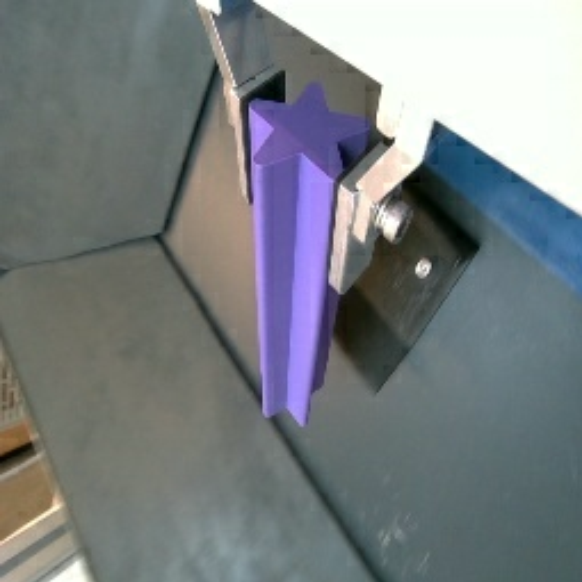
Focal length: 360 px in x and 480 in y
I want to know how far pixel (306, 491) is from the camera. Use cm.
34.7 centimetres

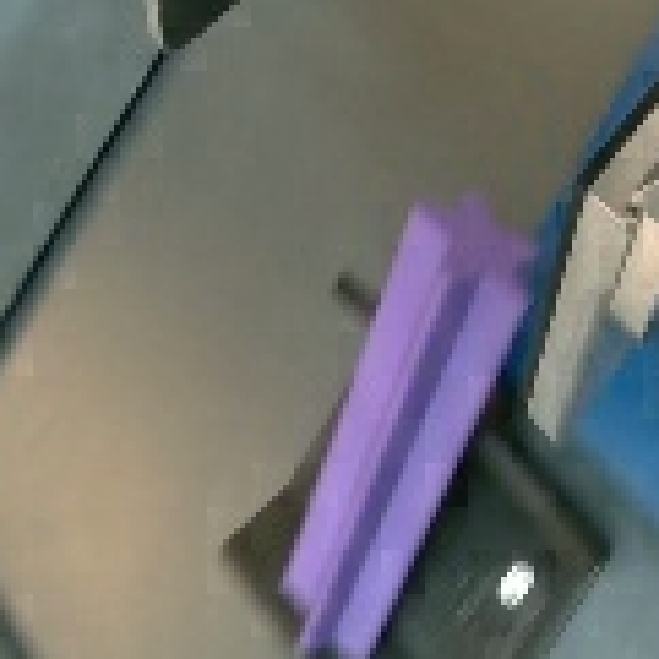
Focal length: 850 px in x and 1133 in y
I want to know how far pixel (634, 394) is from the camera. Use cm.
30.0 centimetres

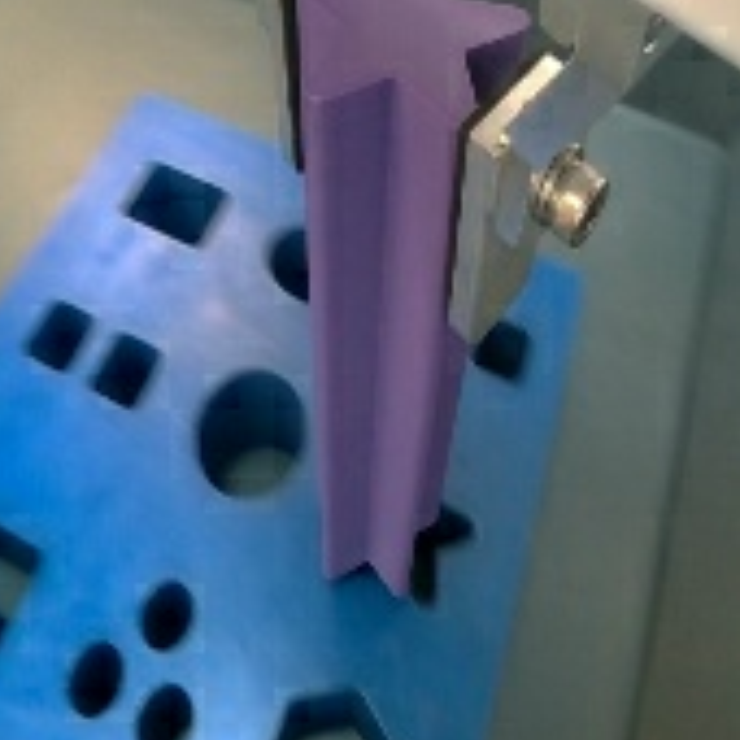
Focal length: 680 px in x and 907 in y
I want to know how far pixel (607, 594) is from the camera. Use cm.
29.1 centimetres

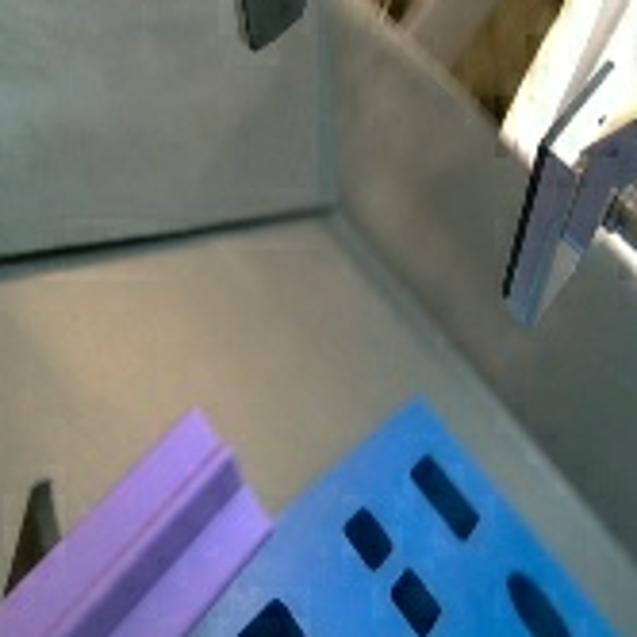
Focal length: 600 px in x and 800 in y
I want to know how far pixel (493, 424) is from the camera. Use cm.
53.0 centimetres

